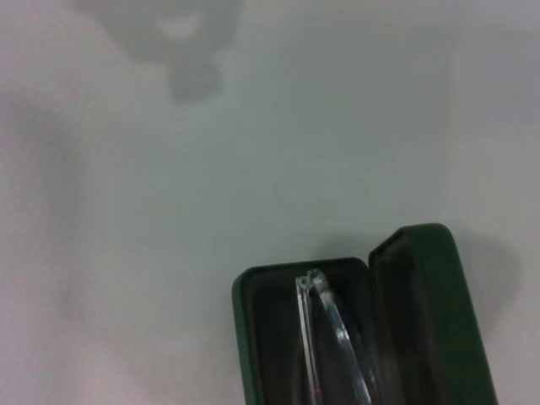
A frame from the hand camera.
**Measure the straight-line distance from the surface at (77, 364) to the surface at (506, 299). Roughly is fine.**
The distance is about 22 centimetres.

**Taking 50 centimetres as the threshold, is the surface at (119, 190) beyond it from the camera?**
Nope.

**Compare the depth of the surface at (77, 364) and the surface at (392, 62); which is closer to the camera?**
It looks like the surface at (77, 364) is nearer.

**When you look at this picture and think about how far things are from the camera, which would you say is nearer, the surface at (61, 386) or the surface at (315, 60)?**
The surface at (61, 386) is closest.

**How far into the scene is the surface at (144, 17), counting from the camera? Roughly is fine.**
Looks like 28 centimetres.

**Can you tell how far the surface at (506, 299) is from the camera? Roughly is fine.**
The camera is 28 centimetres from the surface at (506, 299).

